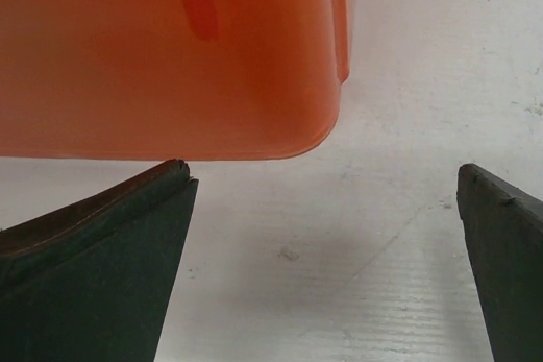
depth at the orange bin @ (x=126, y=1) = 122 millimetres
left or right the orange bin @ (x=126, y=1) = Left
